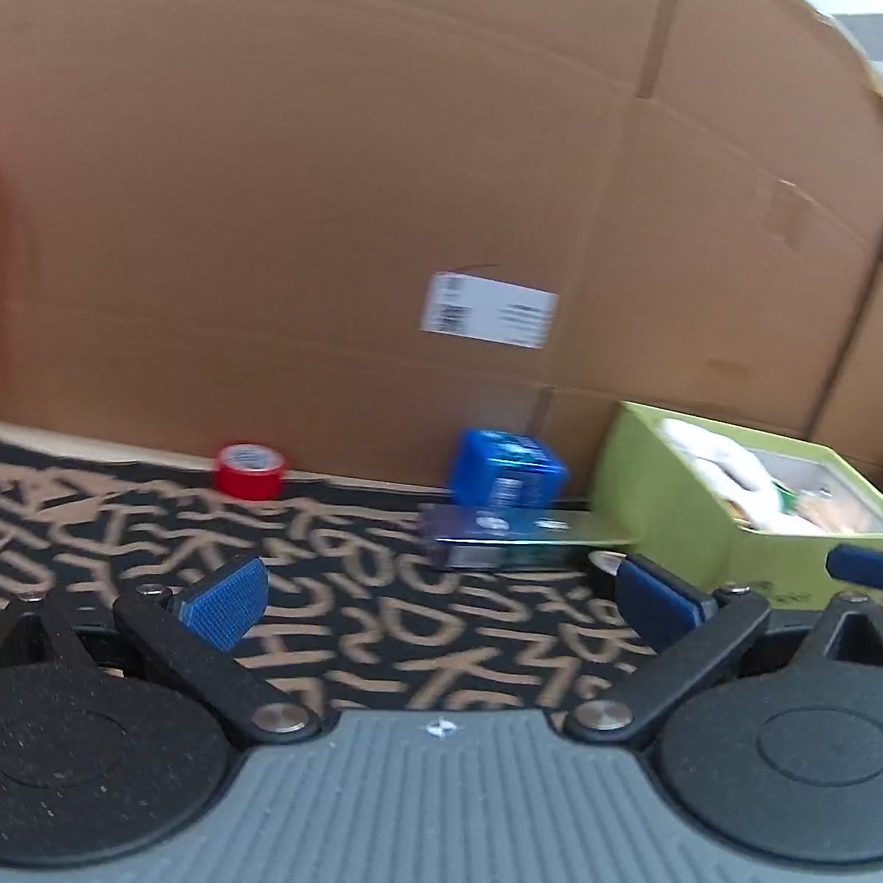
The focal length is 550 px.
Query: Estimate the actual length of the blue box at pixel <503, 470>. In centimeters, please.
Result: Estimated 7.5 cm.
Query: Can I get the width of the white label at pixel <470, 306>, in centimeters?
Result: Close to 3.9 cm.
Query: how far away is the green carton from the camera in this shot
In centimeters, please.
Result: Around 35.6 cm.
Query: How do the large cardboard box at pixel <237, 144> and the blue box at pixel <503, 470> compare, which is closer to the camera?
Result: That would be the large cardboard box.
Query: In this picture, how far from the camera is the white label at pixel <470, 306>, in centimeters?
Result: 34.1 cm or so.
